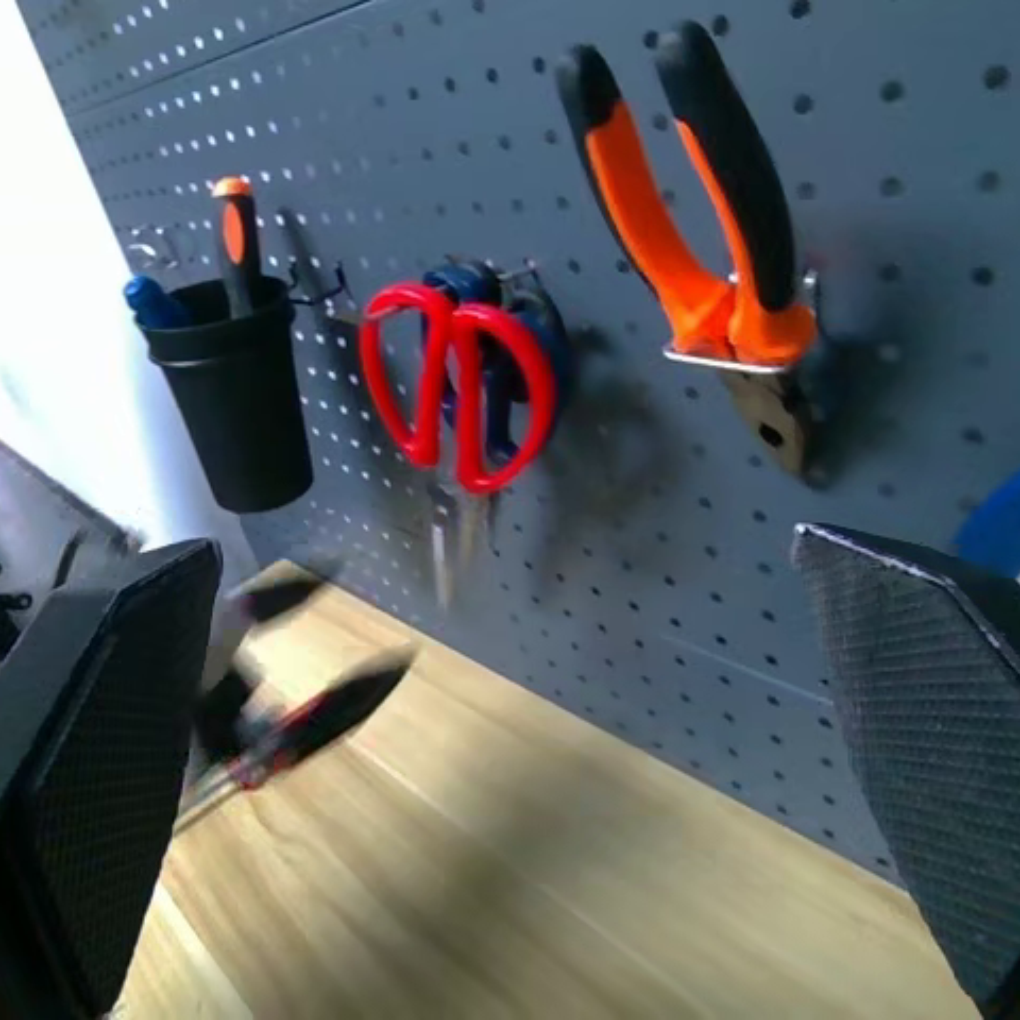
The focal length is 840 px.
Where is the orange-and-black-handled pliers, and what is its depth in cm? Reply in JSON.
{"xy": [749, 324], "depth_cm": 23.2}
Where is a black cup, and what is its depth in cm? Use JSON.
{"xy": [228, 370], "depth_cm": 42.5}
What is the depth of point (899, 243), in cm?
23.7
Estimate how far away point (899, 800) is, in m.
0.084
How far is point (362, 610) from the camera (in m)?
0.662
